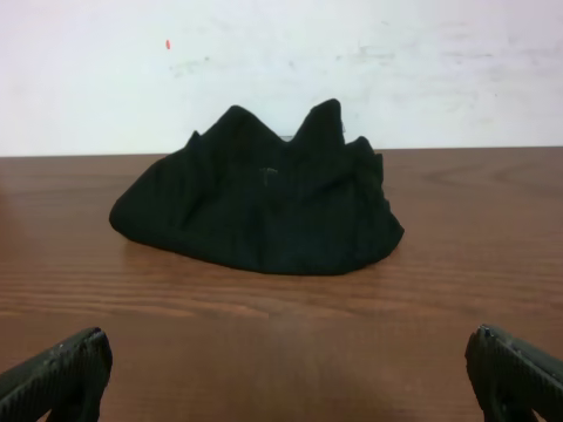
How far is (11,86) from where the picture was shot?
0.594 m

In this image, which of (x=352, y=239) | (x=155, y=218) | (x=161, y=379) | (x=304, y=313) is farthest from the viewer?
(x=155, y=218)

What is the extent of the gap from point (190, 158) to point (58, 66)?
29.4cm

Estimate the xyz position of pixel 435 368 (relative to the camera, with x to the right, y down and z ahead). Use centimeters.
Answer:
(11.2, 11.5, 27.3)

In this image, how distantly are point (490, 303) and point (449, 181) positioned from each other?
0.741 feet

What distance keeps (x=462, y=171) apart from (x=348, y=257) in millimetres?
280

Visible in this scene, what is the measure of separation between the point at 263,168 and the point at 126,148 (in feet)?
0.915

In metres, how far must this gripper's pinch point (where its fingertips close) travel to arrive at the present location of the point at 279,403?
0.190

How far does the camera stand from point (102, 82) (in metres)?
0.581

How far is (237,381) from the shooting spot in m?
0.273

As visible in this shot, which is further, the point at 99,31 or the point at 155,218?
the point at 99,31

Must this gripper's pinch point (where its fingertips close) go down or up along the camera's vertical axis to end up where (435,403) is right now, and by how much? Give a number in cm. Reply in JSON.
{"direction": "down", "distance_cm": 9.6}

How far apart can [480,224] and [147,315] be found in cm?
36.0

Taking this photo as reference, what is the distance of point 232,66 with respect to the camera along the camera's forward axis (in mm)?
555

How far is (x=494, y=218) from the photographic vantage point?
429 mm

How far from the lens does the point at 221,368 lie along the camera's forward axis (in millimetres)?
284

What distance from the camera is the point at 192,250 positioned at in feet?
1.246

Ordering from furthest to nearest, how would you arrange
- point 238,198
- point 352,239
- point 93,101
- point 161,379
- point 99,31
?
point 93,101 > point 99,31 > point 238,198 > point 352,239 > point 161,379

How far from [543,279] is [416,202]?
0.538ft

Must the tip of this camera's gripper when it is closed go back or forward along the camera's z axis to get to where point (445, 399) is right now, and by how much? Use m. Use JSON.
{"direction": "forward", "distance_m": 0.159}

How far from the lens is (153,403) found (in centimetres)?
26.2

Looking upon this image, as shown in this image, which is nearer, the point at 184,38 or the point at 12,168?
the point at 184,38

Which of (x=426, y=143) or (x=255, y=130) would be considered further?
(x=426, y=143)

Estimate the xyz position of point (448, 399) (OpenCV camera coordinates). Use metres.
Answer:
(0.113, 0.128, 0.254)

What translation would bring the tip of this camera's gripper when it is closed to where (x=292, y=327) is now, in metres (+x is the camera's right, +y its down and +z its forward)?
(0.008, 0.062, 0.217)

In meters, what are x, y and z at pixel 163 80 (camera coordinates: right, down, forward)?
(-0.176, -0.196, 0.573)

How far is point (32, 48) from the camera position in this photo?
563 mm
